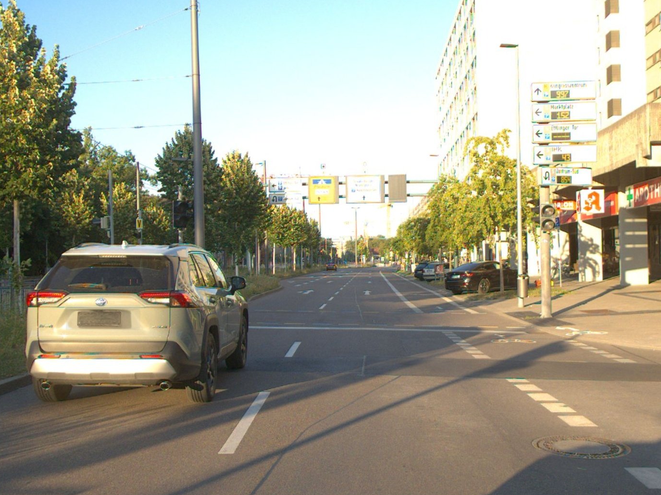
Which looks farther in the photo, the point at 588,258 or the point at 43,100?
the point at 588,258

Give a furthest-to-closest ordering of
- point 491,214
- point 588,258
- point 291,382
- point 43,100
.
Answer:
point 588,258 → point 491,214 → point 43,100 → point 291,382

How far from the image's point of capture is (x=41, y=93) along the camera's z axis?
50.1 ft

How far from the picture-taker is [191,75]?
25546 mm

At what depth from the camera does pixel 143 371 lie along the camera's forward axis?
23.6 feet

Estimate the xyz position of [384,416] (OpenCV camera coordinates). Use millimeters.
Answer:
(524, 1558, 7471)

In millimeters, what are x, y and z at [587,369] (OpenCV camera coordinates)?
(3583, 1622, 10783)

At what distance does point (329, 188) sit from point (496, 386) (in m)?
47.0

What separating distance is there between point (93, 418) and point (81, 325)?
2.85 feet

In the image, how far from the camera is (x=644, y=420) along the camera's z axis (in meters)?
7.23

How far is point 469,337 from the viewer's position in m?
16.0

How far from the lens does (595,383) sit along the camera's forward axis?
9498 mm

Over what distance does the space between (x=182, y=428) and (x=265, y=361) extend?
471 centimetres

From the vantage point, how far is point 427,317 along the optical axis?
2224cm

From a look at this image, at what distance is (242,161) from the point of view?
143 feet

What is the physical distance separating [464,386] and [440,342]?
5753 mm

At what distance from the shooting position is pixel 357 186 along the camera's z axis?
55842 mm

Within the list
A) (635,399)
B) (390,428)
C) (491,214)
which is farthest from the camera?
(491,214)

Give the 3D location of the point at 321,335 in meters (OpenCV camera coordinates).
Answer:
(-0.19, 1.77, 16.33)

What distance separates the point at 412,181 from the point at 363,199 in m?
3.82

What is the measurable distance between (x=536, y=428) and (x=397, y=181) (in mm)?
49410

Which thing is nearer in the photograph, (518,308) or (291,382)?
(291,382)
